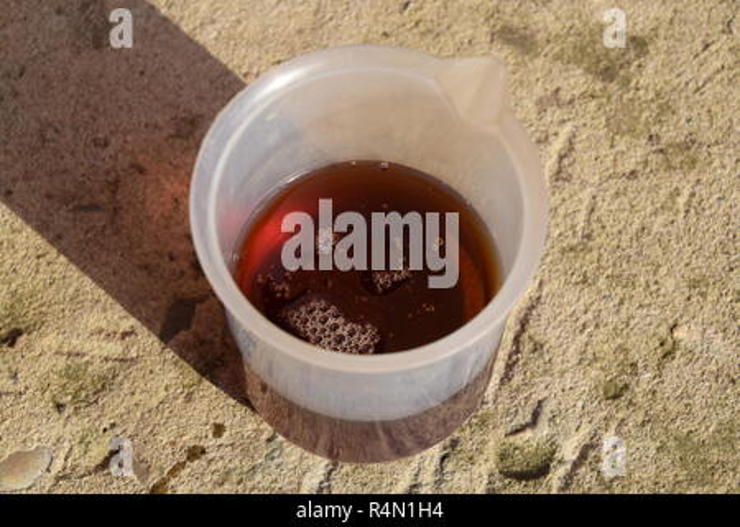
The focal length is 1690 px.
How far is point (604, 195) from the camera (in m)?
0.539
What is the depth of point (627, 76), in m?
0.556
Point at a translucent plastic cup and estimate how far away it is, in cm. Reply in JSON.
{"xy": [369, 129], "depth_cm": 49.2}
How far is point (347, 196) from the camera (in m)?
0.503
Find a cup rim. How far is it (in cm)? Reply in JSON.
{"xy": [311, 351], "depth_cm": 43.1}
